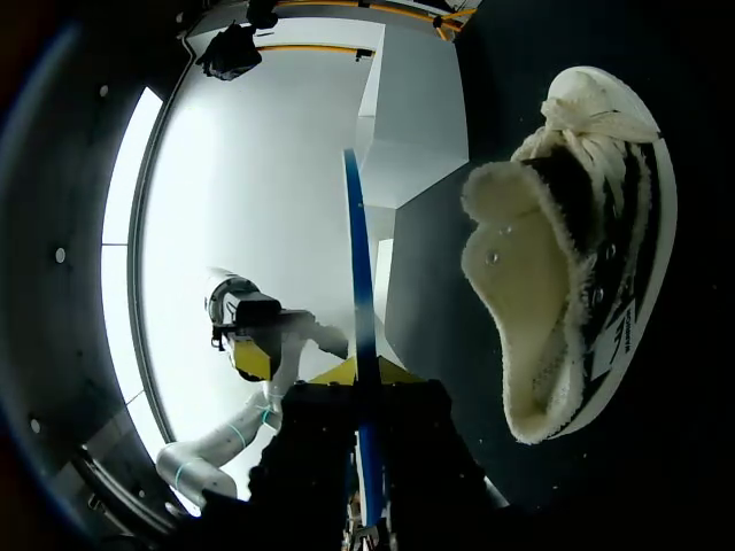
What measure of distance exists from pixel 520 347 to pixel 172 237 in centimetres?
173.5

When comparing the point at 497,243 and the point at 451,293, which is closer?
the point at 497,243

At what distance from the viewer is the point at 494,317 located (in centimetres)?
13.1

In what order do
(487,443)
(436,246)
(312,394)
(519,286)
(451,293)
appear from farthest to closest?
(436,246), (451,293), (487,443), (519,286), (312,394)

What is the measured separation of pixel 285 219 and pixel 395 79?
1198 mm

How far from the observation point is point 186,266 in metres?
1.202

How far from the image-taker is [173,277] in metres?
1.184

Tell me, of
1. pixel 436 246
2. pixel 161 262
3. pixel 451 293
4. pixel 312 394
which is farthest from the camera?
pixel 161 262

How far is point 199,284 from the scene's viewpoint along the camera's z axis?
122.6 cm

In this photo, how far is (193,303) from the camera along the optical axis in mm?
1217

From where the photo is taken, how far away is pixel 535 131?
6.51 inches

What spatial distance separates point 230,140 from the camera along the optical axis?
3.963 feet

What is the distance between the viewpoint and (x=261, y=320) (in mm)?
258

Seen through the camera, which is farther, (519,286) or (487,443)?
(487,443)

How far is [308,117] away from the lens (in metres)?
1.289

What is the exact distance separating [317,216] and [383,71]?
1.159 meters

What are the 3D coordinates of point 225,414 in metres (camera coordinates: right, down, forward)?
(-1.064, 1.052, 1.333)

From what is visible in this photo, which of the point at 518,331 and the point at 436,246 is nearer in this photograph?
the point at 518,331

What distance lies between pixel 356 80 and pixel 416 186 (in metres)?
1.421

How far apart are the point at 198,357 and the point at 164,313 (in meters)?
0.379

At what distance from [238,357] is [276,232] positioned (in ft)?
4.192

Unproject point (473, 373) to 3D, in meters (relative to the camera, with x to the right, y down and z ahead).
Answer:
(0.127, 0.122, 0.257)

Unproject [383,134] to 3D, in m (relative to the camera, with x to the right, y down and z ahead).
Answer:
(0.018, -0.177, 0.273)
